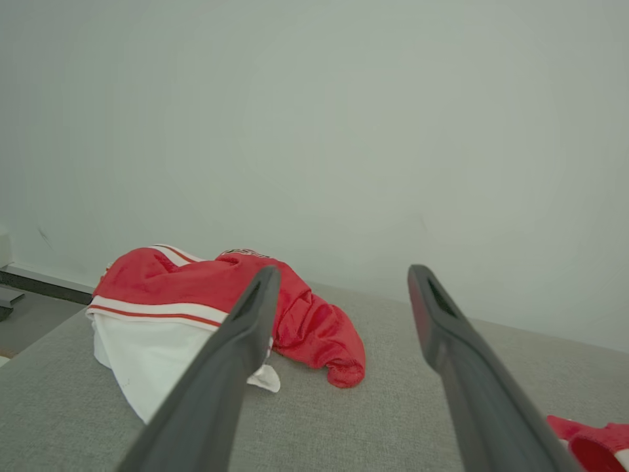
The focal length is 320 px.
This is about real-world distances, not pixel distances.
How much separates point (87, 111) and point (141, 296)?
0.583 metres

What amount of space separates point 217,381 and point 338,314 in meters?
0.257

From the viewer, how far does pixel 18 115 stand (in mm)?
677

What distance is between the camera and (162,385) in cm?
23.6

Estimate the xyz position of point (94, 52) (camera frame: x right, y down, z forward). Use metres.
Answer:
(-0.418, -0.350, 0.616)

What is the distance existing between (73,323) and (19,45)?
64.6cm

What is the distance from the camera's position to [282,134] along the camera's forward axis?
2.070ft

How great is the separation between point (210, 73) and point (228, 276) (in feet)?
1.600

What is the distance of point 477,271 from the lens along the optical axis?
2.235 ft

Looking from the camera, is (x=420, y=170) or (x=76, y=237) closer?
(x=420, y=170)

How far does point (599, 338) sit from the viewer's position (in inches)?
27.64

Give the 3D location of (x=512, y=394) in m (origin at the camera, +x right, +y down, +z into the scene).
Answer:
(0.037, 0.030, 0.058)

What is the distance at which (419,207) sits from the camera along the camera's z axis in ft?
2.128

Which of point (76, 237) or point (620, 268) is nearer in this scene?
point (620, 268)

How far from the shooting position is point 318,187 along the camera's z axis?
65.7cm

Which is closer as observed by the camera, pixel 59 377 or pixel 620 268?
pixel 59 377

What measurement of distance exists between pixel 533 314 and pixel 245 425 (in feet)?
2.374

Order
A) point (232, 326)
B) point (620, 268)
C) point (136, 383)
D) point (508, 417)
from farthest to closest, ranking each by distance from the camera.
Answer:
point (620, 268) → point (136, 383) → point (232, 326) → point (508, 417)

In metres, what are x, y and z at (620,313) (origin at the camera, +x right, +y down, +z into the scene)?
(0.699, 0.178, 0.677)

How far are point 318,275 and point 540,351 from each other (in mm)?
433

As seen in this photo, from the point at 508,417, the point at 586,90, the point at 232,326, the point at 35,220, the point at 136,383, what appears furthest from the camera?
the point at 35,220

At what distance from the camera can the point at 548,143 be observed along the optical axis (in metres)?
0.579

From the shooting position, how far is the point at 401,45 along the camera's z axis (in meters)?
0.556
